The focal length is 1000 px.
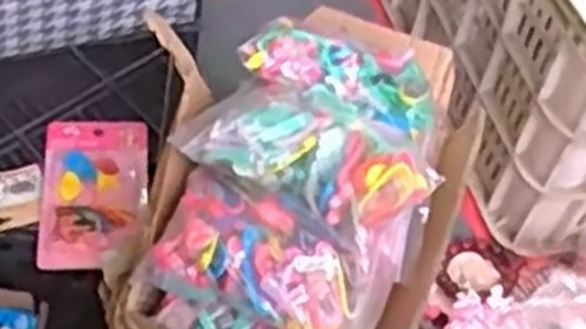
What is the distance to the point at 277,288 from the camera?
622 millimetres

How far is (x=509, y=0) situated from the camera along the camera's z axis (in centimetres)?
92.9

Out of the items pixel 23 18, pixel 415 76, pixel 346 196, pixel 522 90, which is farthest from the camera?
pixel 522 90

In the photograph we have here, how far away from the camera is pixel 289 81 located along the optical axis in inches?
27.24

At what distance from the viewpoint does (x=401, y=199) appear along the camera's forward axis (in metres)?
0.64

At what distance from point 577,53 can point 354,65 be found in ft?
0.76

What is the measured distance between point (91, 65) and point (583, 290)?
565mm

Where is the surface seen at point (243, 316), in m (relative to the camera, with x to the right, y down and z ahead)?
(-0.032, 0.096, 0.643)

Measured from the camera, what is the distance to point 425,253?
697mm

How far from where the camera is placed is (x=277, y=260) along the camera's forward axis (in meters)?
0.63

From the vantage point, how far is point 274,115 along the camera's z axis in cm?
65.0

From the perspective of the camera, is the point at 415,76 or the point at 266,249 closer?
the point at 266,249

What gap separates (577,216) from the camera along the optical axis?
98.9 centimetres

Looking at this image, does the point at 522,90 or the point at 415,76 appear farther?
the point at 522,90

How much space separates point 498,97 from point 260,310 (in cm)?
45.7

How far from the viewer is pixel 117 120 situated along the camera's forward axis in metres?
0.82

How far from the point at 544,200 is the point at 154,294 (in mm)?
436

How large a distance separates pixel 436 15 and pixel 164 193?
52.7 cm

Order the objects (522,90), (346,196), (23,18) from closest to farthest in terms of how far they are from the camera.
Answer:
1. (346,196)
2. (23,18)
3. (522,90)

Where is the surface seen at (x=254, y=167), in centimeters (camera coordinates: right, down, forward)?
(-2.5, 0.2, 63.5)

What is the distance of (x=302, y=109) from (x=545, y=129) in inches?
13.23

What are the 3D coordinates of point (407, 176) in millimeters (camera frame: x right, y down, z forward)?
(73, 7, 650)

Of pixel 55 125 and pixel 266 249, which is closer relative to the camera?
pixel 266 249
